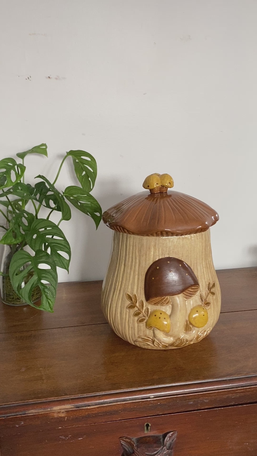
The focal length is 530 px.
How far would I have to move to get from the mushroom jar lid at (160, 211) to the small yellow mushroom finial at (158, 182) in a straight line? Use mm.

Around 60 mm

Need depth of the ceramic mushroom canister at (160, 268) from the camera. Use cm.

Around 82.9 cm

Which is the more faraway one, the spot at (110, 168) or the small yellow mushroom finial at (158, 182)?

The spot at (110, 168)

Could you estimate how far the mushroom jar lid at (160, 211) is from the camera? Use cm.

Around 82.7 cm

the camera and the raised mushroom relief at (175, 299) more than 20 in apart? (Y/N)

Y

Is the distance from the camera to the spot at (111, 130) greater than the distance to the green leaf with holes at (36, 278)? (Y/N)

Y

